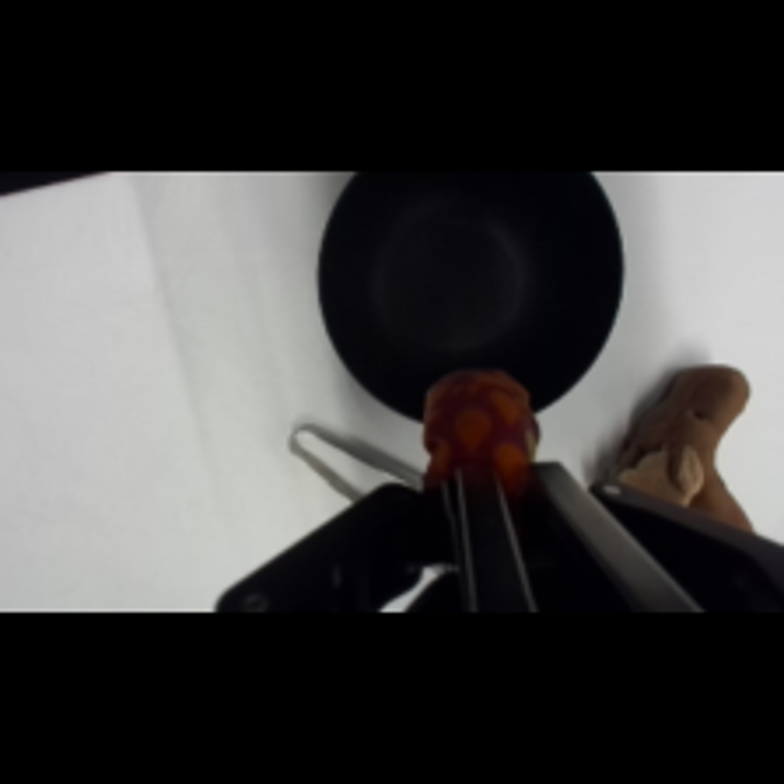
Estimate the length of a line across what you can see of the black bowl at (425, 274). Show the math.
Actual size ≈ 17.5 cm
Edge pixels: (323, 295), (621, 295)
Size in the image = 621 - 323 = 298 px
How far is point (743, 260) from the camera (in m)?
0.301
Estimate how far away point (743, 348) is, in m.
0.310
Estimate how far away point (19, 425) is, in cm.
32.1
